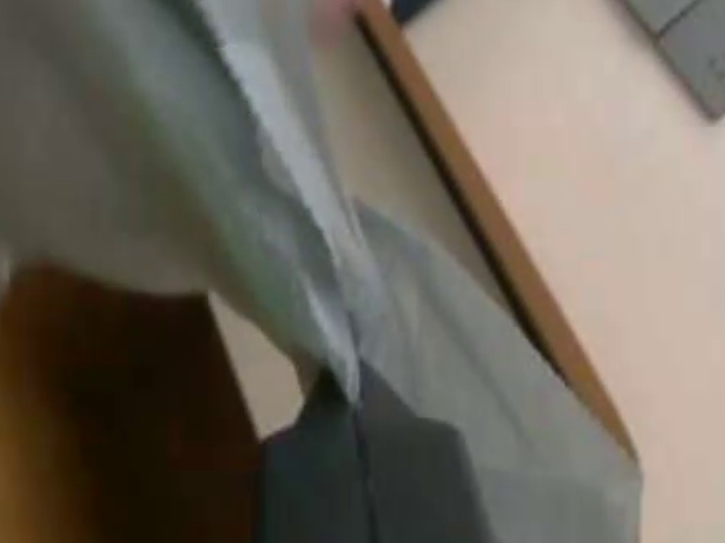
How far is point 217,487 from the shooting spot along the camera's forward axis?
0.814 m

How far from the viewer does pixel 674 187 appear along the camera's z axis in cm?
78.6

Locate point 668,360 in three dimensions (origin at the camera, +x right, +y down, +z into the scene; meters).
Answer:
(0.271, 0.061, 0.742)

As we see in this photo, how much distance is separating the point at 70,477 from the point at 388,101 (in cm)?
40.5

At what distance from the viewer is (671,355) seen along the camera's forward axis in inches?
29.21

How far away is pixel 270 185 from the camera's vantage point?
13.3 centimetres

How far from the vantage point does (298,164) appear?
0.438ft

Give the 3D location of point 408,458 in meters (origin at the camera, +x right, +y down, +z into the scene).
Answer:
(0.007, 0.021, 0.120)

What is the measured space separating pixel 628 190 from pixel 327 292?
716 millimetres

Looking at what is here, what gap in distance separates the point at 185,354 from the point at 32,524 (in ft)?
0.914

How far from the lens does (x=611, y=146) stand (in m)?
0.815

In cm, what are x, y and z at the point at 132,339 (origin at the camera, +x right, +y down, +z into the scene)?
(-24.4, 5.4, 83.0)

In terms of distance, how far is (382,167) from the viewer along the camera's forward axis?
0.483 meters

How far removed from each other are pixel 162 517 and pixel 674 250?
0.538 m

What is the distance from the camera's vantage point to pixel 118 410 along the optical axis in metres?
0.843

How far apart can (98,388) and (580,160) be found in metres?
0.523

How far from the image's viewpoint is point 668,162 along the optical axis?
794 mm
